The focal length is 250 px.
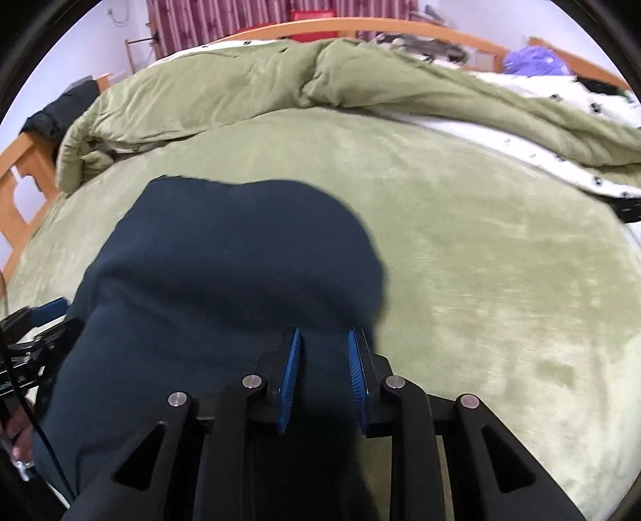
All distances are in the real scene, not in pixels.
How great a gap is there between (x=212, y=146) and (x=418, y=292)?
16.62 inches

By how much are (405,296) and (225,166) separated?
0.304m

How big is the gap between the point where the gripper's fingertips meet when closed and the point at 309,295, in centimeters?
2.7

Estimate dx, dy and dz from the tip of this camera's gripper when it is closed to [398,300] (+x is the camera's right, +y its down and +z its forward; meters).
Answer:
(0.049, -0.018, 0.035)

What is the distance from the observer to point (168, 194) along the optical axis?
0.205 meters

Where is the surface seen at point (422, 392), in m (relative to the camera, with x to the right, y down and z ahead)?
(0.031, 0.039, 0.070)

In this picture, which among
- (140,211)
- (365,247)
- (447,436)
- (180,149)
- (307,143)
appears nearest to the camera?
(447,436)

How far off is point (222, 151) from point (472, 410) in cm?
43.7

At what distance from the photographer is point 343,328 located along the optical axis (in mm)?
127

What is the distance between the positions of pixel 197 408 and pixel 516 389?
0.580ft

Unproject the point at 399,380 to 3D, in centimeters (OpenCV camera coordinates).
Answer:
(2.5, 3.7, 7.6)

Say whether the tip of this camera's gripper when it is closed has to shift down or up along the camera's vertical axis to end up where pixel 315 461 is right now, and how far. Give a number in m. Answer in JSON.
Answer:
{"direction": "down", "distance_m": 0.046}

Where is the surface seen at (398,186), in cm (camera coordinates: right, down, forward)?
(7.8, -9.3, 24.4)

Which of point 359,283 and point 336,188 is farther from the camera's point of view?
point 336,188

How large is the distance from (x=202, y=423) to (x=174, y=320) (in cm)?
8.4

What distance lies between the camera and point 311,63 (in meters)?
0.393

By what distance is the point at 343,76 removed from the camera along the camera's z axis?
1.187 feet

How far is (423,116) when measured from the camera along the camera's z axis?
0.348 m

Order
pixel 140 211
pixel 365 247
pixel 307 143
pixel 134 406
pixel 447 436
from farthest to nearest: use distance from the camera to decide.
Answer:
1. pixel 307 143
2. pixel 140 211
3. pixel 365 247
4. pixel 134 406
5. pixel 447 436

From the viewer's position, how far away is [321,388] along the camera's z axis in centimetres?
10.7

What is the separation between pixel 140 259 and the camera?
143 mm

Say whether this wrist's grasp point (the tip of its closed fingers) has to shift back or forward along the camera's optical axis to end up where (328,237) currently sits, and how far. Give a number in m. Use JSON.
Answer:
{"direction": "forward", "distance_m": 0.030}

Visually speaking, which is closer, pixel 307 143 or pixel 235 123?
pixel 307 143

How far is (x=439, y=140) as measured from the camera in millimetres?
319

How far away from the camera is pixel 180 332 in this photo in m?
0.120

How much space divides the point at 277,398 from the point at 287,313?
0.062 m

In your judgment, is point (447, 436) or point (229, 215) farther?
point (229, 215)
